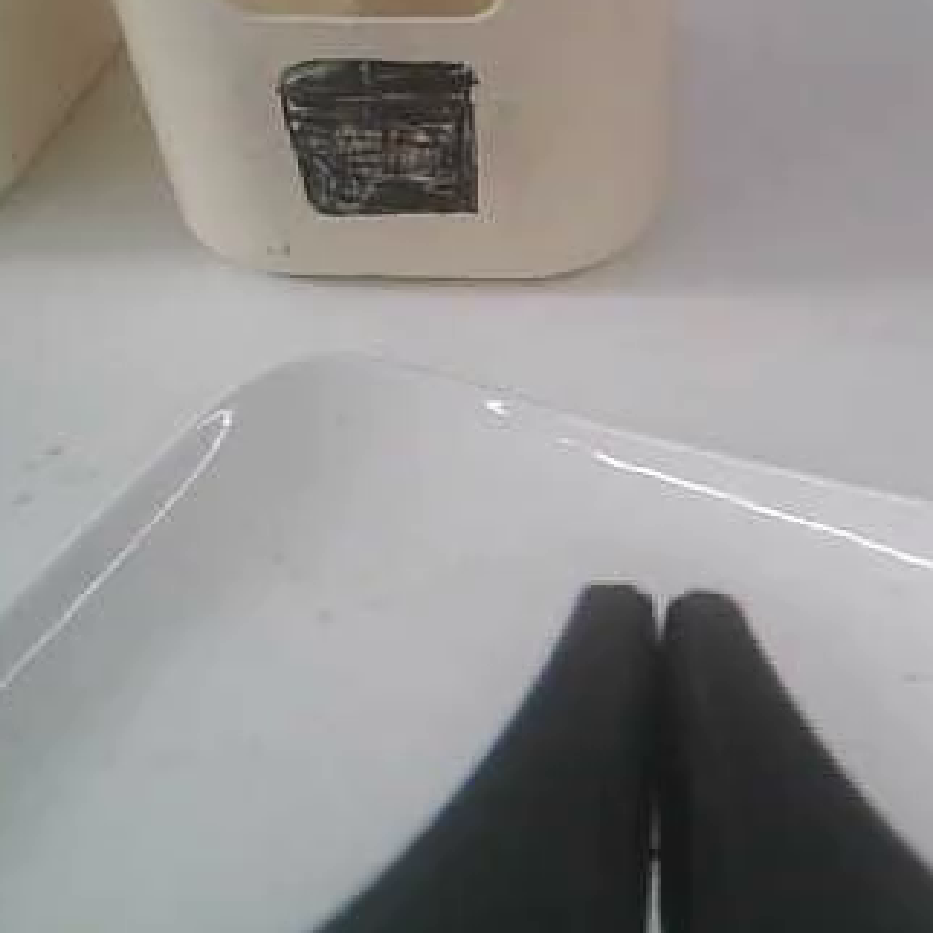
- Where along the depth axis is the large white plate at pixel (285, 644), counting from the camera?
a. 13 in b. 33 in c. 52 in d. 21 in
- a.
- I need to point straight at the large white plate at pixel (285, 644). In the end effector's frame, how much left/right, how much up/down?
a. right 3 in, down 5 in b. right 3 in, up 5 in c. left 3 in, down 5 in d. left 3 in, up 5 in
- c.
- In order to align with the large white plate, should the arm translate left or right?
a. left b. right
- a.
